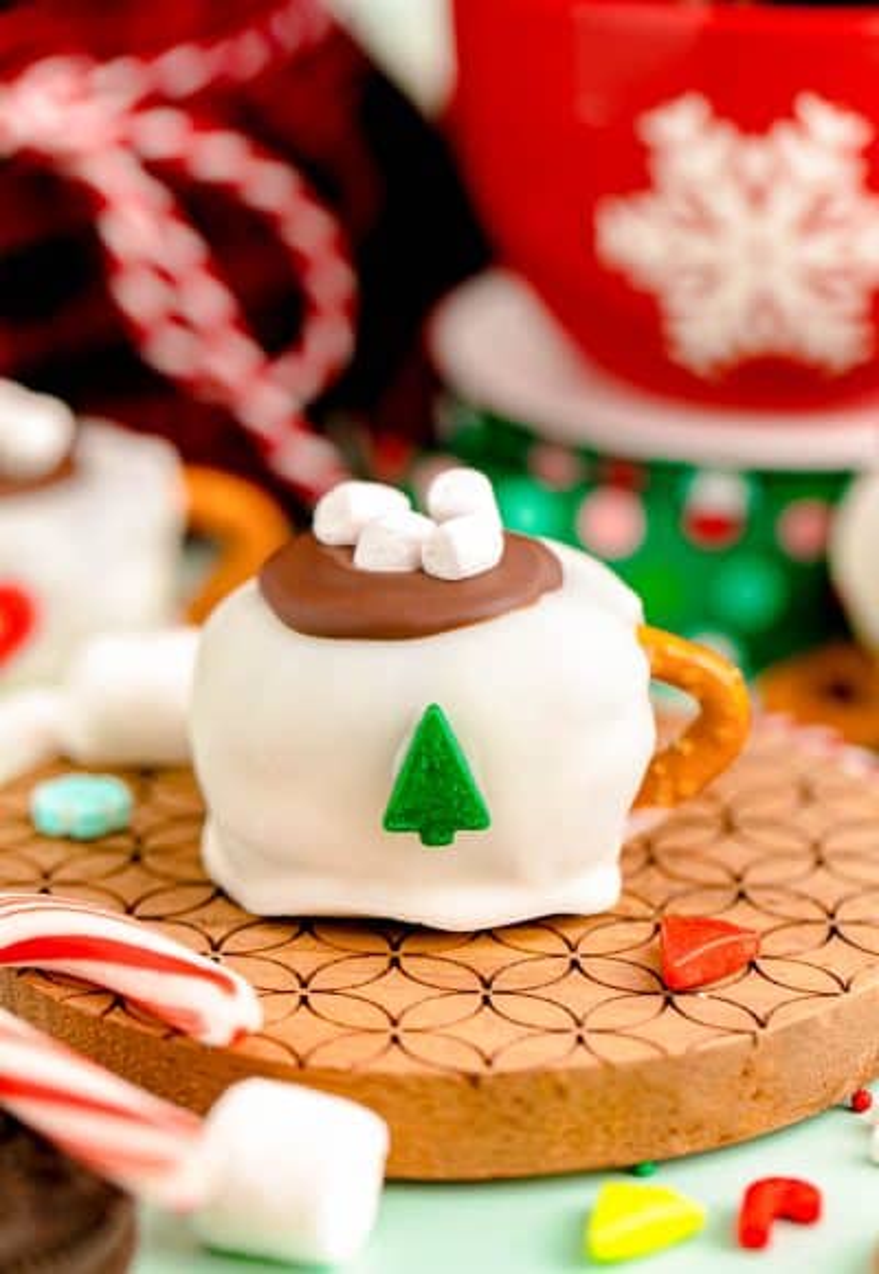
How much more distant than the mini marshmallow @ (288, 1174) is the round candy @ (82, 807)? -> 45 mm
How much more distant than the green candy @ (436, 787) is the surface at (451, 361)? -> 111 mm
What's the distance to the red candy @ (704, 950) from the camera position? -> 282 mm
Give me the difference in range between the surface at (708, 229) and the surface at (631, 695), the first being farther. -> 64 mm
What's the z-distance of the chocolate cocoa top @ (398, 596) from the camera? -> 283 mm
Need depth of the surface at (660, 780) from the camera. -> 301 mm
